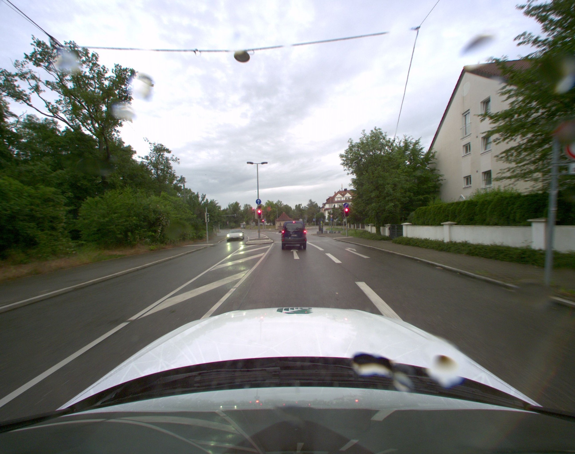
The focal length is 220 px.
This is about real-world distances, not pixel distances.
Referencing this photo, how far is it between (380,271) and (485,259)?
4421mm

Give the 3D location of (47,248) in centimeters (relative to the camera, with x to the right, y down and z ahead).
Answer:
(-1201, 109, 1057)

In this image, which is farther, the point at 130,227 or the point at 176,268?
the point at 130,227

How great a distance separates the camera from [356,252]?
1186 centimetres

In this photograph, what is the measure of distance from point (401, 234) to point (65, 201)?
22259mm

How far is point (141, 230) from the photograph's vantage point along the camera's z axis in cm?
1666

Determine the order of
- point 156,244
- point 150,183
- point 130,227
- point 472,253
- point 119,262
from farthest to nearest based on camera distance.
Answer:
point 150,183, point 156,244, point 130,227, point 119,262, point 472,253

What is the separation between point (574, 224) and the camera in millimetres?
6846

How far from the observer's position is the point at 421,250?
11.0 metres

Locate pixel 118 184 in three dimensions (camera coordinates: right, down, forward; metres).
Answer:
(-20.43, -4.78, 25.37)

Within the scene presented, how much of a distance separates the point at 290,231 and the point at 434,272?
27.3ft

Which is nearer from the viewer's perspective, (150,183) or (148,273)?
(148,273)

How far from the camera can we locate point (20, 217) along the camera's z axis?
9.75 m

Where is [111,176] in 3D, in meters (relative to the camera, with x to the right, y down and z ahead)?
(-21.18, -5.74, 25.31)

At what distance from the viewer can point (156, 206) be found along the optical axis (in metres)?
17.9

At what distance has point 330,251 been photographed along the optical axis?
12.4 meters

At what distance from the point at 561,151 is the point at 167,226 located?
21.2 meters

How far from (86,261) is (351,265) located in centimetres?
1345

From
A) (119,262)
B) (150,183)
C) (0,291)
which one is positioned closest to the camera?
(0,291)

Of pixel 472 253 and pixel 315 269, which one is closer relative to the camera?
pixel 315 269

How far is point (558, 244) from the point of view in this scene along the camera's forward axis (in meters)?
6.89

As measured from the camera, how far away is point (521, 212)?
8114mm

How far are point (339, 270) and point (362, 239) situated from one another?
1283 cm
